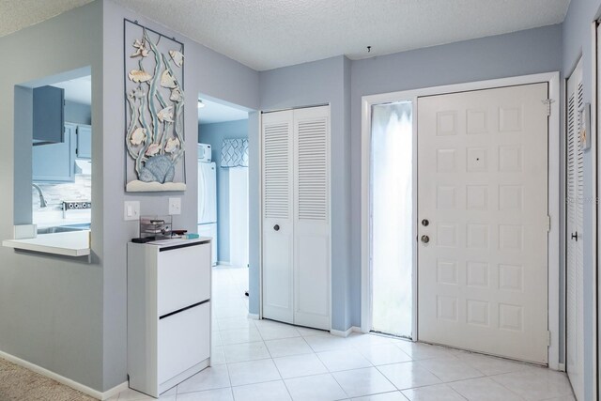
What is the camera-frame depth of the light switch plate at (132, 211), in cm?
250.0
